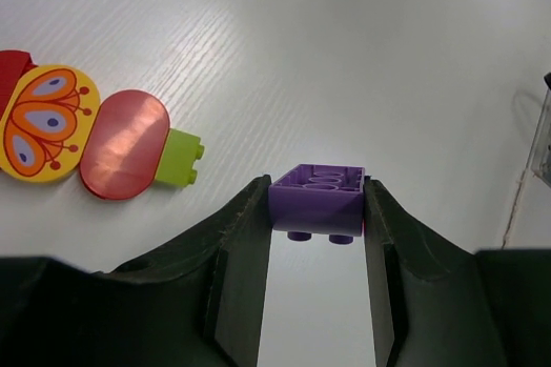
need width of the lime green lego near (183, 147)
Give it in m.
0.018 m
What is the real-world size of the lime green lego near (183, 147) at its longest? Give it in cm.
3.1 cm
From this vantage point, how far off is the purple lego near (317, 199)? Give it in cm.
13.6 cm
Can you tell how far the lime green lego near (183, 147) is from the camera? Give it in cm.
24.6 cm
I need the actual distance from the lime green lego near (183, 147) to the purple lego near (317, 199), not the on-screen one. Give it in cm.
14.0 cm
